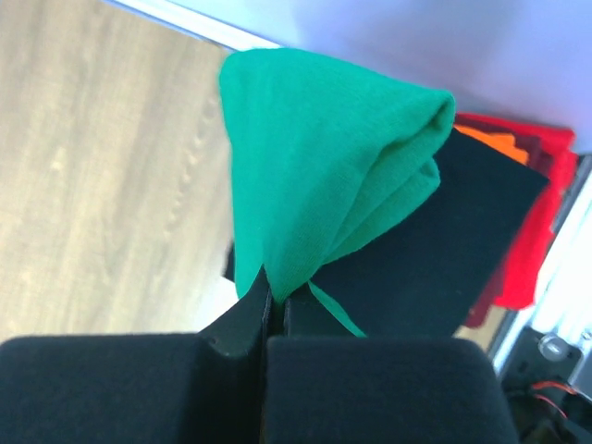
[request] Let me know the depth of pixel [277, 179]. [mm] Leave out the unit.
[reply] 144
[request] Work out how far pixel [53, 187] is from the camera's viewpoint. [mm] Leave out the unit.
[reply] 450
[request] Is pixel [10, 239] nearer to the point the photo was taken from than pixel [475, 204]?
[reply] nope
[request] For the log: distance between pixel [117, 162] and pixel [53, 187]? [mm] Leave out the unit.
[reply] 92
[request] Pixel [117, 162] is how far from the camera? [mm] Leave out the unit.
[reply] 440
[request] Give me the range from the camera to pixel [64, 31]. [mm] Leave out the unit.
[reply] 430
